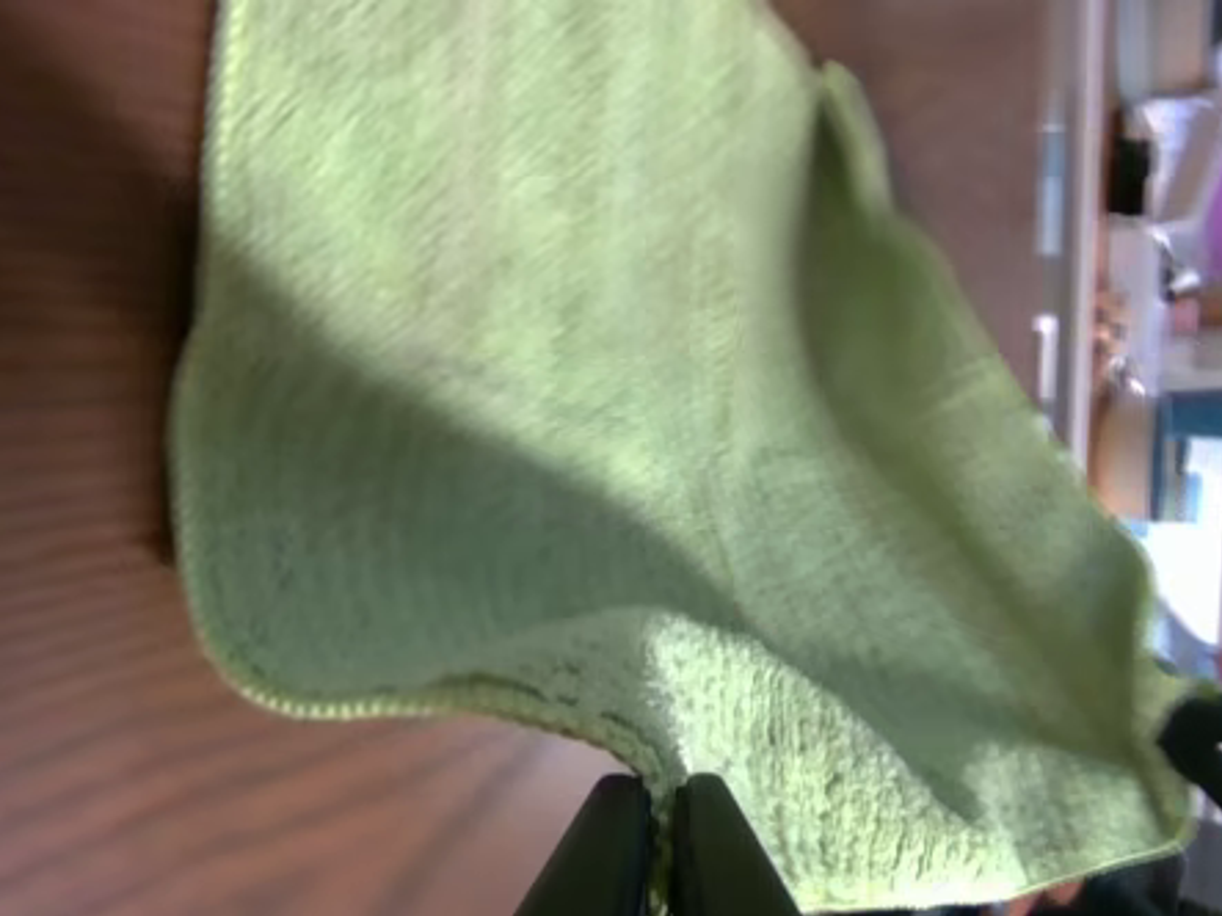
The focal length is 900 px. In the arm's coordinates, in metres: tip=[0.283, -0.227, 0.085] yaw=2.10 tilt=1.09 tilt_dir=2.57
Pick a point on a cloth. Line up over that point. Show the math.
Cloth: pixel (630, 492)
Where the gripper would land: (133, 690)
Error right in the image ≈ 0.118 m
Error up in the image ≈ 0.029 m
Image right, in the arm's axes = (cos(yaw), sin(yaw)) = (cos(2.10), sin(2.10)) = (-0.505, 0.863)
Image up, in the arm's axes = (-sin(yaw), cos(yaw)) = (-0.863, -0.505)
Move = error right × image right + error up × image up = 0.118 × (-0.505, 0.863) + 0.029 × (-0.863, -0.505) = (-0.085, 0.087) m
New position = tip + move = (0.283, -0.227) + (-0.085, 0.087) = (0.198, -0.140) m
Distance to move = √((-0.085)² + 0.087²) = 0.122 m
Lined up before the move (within 0.02 m)? 0.122 ≥ 0.02, so no
